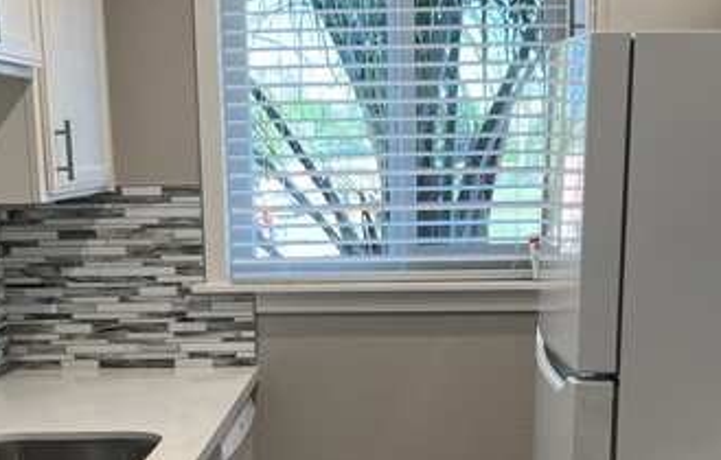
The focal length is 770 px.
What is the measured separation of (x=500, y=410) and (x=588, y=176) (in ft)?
3.70

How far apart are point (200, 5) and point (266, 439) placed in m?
1.26

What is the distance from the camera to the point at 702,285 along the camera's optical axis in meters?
1.34

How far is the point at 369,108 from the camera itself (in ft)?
7.16

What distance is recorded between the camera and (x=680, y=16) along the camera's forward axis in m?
1.67

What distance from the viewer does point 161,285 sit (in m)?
2.20

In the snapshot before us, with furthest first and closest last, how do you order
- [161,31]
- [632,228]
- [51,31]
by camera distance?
1. [161,31]
2. [51,31]
3. [632,228]

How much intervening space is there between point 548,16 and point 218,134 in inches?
39.1

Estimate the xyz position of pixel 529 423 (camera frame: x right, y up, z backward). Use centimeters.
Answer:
(47, -54, -227)

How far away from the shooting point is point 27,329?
2.21m

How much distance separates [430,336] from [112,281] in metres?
0.92

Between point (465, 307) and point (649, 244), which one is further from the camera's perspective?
point (465, 307)

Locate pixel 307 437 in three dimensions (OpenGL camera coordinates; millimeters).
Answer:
(-157, -592, -2279)

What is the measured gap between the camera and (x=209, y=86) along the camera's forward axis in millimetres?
2109

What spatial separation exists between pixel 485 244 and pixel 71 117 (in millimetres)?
1201

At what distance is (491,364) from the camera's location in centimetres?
224

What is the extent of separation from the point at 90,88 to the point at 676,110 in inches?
55.0

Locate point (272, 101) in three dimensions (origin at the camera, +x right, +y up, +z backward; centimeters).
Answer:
(-26, 37, -218)

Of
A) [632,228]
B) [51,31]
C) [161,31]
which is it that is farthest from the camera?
[161,31]

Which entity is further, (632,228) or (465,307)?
(465,307)

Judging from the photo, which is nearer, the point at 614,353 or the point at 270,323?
the point at 614,353

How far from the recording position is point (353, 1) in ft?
7.03

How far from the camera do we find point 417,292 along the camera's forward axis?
219 cm
